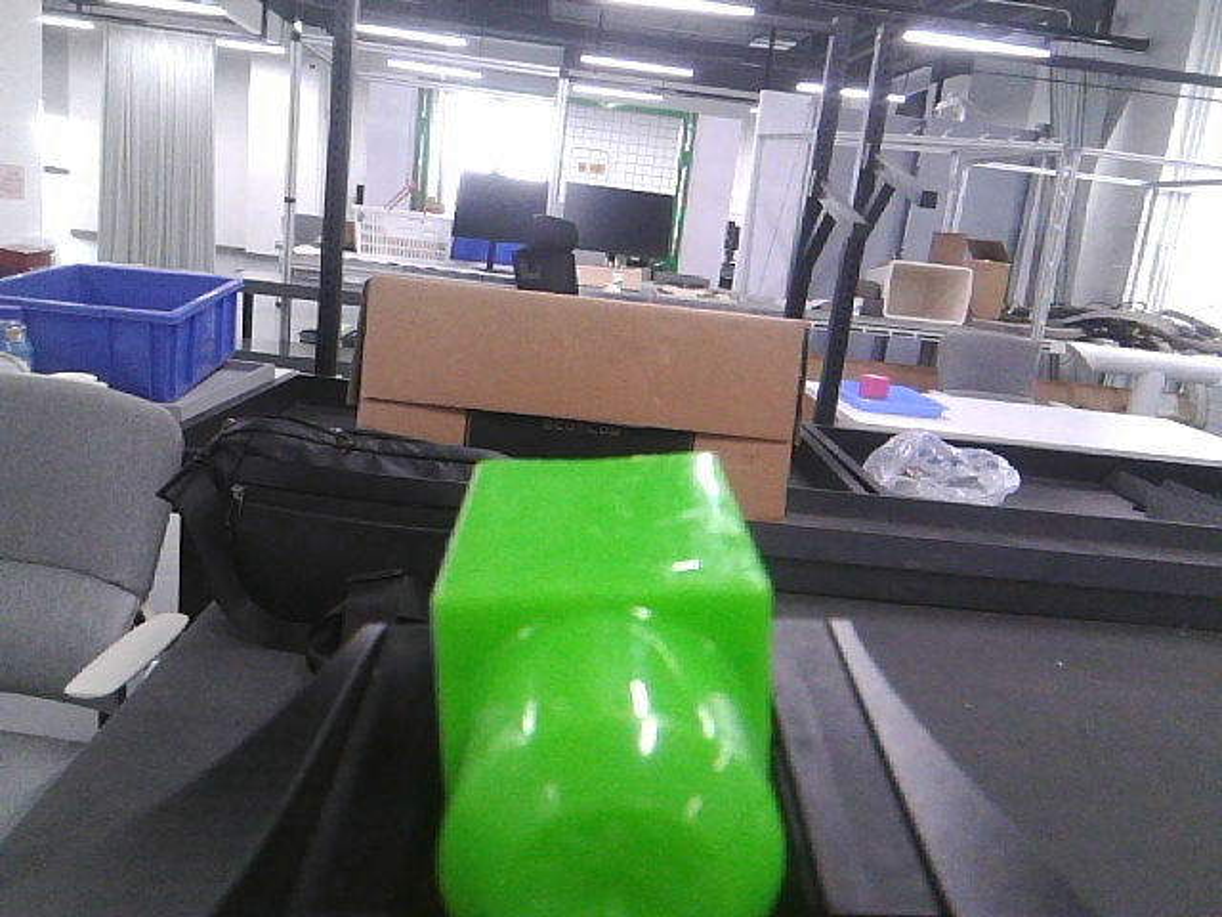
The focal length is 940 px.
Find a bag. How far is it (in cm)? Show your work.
Pixel: (319, 526)
Endpoints: (301, 650), (337, 431)
Span in pixels = √((337 − 301)² + (650 − 431)²) = 222 px
Physical span ≈ 18.7 cm
Depth = focal length × physical span ÷ span in pixels = 940 × 18.7 ÷ 222 = 79.2 cm
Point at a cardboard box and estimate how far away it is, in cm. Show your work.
Pixel: (482, 363)
Endpoints: (363, 369), (795, 422)
Span in pixels = √((795 − 363)² + (422 − 369)²) = 435 px
Physical span ≈ 44.4 cm
Depth = focal length × physical span ÷ span in pixels = 940 × 44.4 ÷ 435 = 95.9 cm
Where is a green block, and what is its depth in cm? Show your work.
Pixel: (604, 591)
Endpoints: (440, 692), (770, 683)
Span in pixels = √((770 − 440)² + (692 − 683)²) = 330 px
Physical span ≈ 2.9 cm
Depth = focal length × physical span ÷ span in pixels = 940 × 2.9 ÷ 330 = 8.3 cm
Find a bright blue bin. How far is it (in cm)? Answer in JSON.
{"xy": [146, 329], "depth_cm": 143.8}
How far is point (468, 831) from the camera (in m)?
0.074
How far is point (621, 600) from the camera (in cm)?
8.2
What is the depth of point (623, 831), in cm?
7.2
